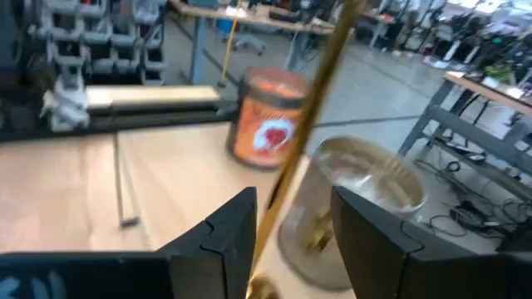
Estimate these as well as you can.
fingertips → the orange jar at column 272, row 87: 157 mm
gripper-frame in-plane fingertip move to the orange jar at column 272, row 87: 7 mm left, 24 mm up
